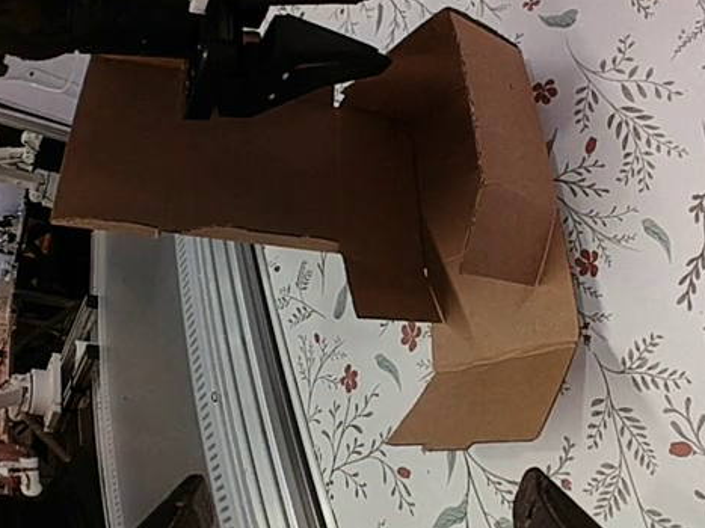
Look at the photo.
1. I'd like to know the distance between the box located at (325,163) and pixel (634,257). Use centimetres. Round it. Number only.
17
2. I'd like to know the distance between pixel (277,433) and pixel (486,480). Use centimetres. Round it. Number only.
20
3. I'd like to know the distance between pixel (106,245) and pixel (12,198). Use centimetres. Round it. Number only.
319
4. I'd like to know the distance between pixel (251,288) and pixel (526,287). Use centimetres. Round it. Number only.
29
5. What distance separates the box located at (325,163) from the camera in centimetres? Round it. Number only.
29
